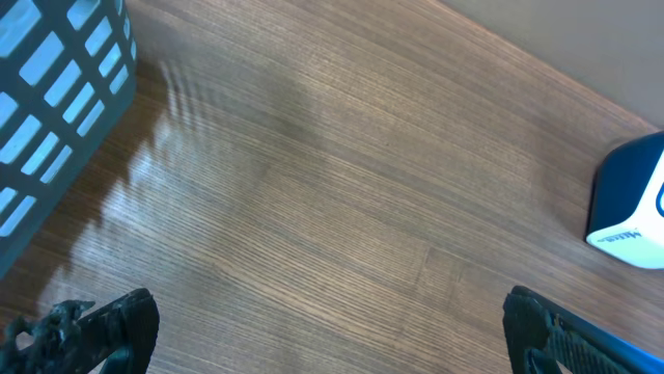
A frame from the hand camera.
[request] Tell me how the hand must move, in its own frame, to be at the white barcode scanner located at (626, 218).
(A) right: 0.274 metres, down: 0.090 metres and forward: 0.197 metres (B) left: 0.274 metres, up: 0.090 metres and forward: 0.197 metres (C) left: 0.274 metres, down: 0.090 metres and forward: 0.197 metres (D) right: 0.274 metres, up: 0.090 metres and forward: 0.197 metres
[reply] (A) right: 0.274 metres, down: 0.090 metres and forward: 0.197 metres
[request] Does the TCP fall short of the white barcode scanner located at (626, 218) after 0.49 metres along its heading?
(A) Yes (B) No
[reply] (B) No
